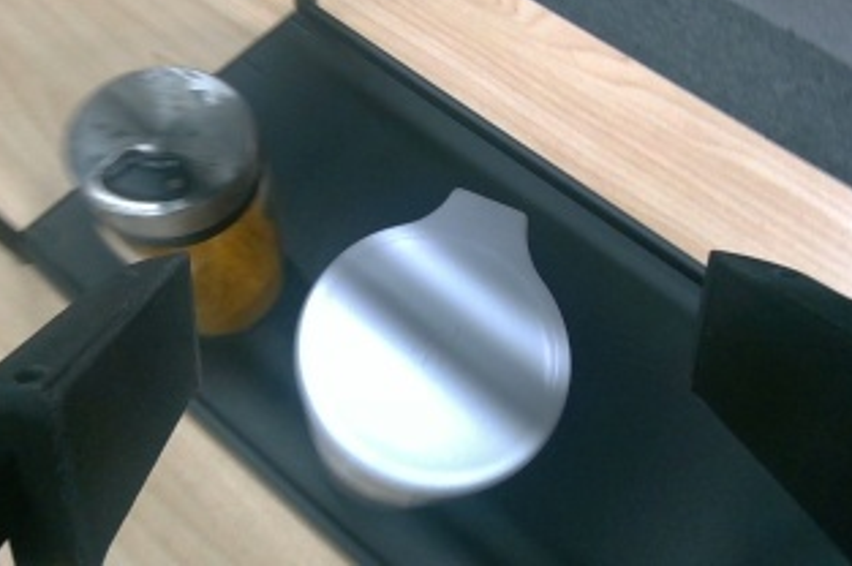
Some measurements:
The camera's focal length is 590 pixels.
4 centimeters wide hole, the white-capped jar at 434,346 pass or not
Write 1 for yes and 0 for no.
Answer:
0
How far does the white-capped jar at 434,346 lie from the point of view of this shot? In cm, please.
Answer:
19.4 centimeters
